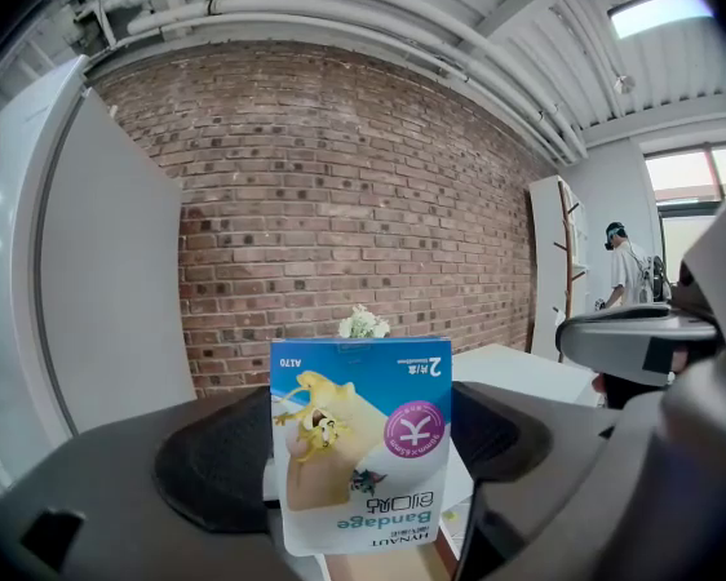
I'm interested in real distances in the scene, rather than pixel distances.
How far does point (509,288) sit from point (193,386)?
172.4 cm

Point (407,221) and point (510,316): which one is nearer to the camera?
point (407,221)

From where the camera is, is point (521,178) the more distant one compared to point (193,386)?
yes

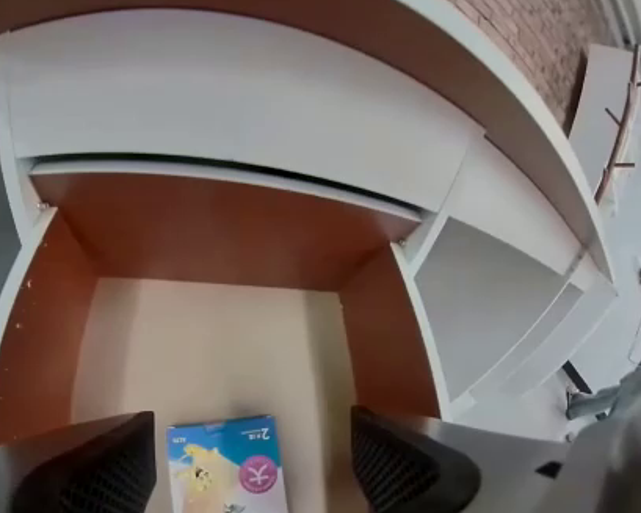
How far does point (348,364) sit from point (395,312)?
8.3 cm

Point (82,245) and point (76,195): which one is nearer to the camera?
point (76,195)

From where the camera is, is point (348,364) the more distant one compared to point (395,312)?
yes

